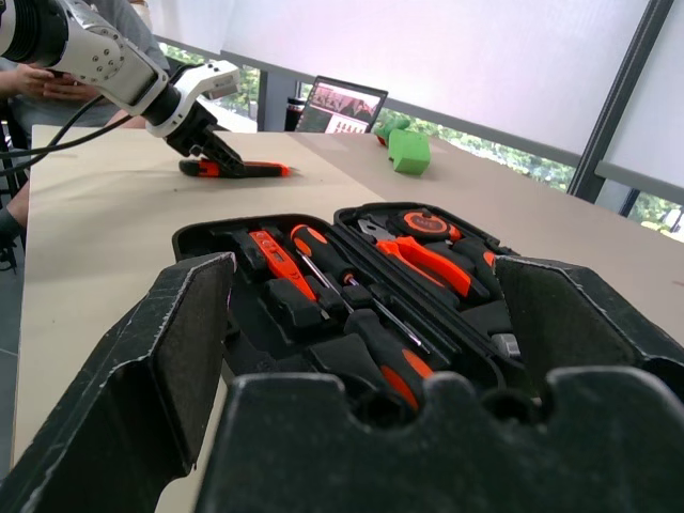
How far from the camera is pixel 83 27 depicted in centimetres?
33.7

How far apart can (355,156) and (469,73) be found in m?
0.475

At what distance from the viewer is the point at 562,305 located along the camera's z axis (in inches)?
2.89

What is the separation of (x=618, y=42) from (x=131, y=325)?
0.992 meters

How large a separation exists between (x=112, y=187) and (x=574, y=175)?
0.853 metres

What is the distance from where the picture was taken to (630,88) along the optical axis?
772 millimetres

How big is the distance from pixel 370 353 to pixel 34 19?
1.116ft

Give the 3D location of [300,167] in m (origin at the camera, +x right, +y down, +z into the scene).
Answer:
(-0.057, -0.129, 0.628)

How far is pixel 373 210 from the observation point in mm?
448

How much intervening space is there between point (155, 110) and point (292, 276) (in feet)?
0.826

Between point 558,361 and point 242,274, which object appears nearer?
point 558,361

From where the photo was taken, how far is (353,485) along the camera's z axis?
39 mm

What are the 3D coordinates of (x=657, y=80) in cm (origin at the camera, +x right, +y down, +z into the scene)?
(56.6, -30.8, 74.5)

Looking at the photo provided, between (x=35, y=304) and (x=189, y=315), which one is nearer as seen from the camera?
(x=189, y=315)

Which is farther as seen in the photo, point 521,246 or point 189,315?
point 521,246

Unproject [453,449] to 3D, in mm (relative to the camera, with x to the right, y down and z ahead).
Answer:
(11, 20, 42)

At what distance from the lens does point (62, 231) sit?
0.356 metres

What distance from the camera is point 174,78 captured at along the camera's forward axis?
17.99 inches

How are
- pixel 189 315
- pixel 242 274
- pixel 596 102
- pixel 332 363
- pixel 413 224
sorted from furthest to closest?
pixel 596 102
pixel 413 224
pixel 242 274
pixel 332 363
pixel 189 315

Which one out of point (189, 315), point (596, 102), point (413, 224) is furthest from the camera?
point (596, 102)

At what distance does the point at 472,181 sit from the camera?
702mm

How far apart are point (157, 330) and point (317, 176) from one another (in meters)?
0.551

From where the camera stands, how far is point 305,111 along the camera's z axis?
4.095 ft
